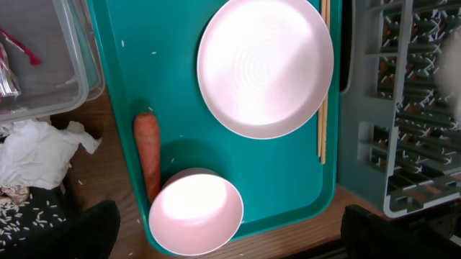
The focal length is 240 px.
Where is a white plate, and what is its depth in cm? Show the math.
Pixel: (264, 61)
Edges: (197, 69), (332, 69)
Apparent size = 332 - 197 = 135 px
Real size ≈ 18.6 cm
Depth = focal length × real size / apparent size = 240 × 18.6 / 135 = 33.1 cm
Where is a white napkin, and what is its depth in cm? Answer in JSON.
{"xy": [39, 147], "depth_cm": 21.7}
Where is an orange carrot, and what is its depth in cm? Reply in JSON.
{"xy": [146, 129], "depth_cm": 27.0}
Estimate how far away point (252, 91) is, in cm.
31.4
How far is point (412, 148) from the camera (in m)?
0.392
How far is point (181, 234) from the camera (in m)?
0.317
